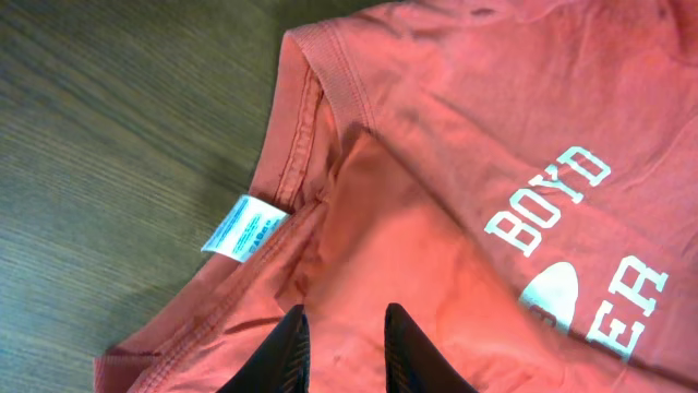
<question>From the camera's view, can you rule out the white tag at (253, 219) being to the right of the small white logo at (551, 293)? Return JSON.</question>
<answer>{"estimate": "yes"}</answer>
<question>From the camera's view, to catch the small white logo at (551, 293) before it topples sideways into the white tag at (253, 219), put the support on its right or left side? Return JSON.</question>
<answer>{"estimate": "left"}</answer>
